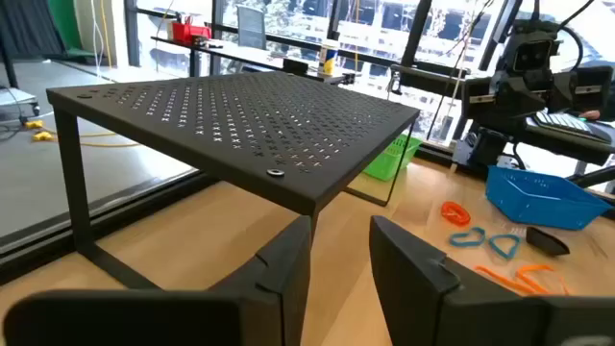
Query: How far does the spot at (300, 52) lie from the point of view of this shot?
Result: 344.8 centimetres.
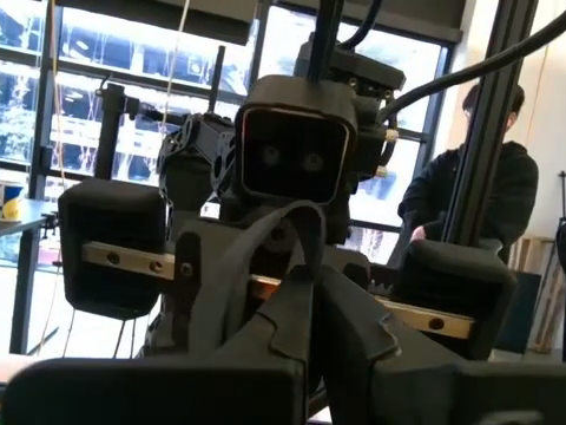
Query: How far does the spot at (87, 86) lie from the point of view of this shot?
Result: 287.5 centimetres.
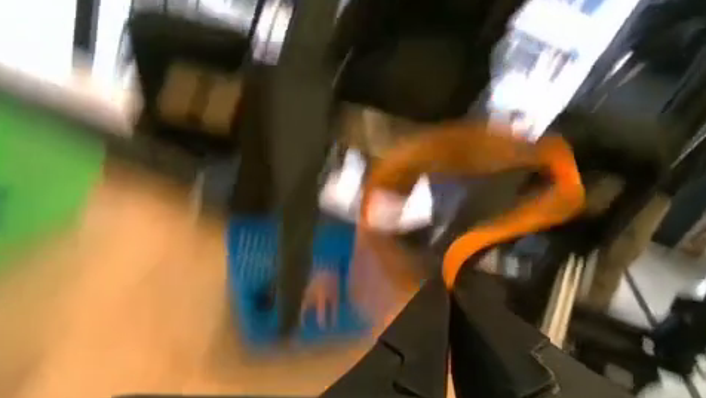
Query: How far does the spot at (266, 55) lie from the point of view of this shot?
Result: 15.7 centimetres.
